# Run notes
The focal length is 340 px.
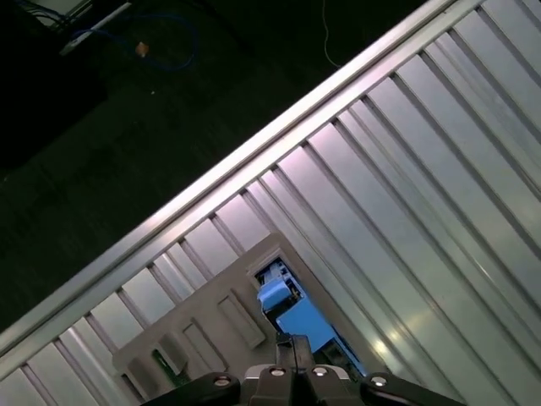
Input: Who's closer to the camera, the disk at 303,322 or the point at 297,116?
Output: Of the disk at 303,322 and the point at 297,116, the one in front from the camera's view is the disk at 303,322.
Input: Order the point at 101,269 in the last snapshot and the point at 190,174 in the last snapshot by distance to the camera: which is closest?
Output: Looking at the point at 101,269 in the last snapshot and the point at 190,174 in the last snapshot, the camera sits closer to the point at 101,269 in the last snapshot.
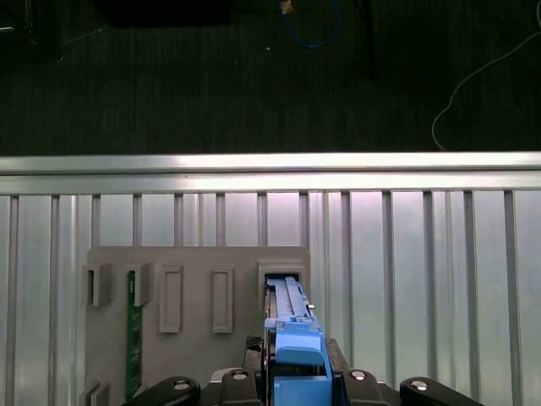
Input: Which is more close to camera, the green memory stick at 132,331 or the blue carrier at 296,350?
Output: Comparing how far the green memory stick at 132,331 and the blue carrier at 296,350 are from the camera, the nearer is the blue carrier.
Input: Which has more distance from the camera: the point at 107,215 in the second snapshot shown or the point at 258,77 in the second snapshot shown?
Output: Comparing the point at 107,215 in the second snapshot shown and the point at 258,77 in the second snapshot shown, the more distant object is the point at 258,77 in the second snapshot shown.
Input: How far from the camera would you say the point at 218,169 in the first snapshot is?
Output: From the look of it, the point at 218,169 in the first snapshot is 339mm from the camera.
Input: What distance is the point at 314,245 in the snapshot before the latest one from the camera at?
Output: The estimated depth of the point at 314,245 in the snapshot before the latest one from the camera is 338mm.
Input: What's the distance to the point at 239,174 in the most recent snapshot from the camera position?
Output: The point at 239,174 in the most recent snapshot is at a depth of 318mm.
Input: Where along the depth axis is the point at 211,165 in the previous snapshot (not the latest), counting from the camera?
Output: From the look of it, the point at 211,165 in the previous snapshot (not the latest) is 1147mm from the camera.
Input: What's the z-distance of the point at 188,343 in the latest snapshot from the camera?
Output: The picture puts the point at 188,343 in the latest snapshot at a depth of 300mm.
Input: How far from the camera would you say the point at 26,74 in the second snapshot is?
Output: In camera coordinates, the point at 26,74 in the second snapshot has a depth of 1151mm.
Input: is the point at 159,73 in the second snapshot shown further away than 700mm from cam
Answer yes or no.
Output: Yes
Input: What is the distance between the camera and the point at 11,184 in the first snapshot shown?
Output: Along the camera's viewing axis, the point at 11,184 in the first snapshot shown is 1130mm out.
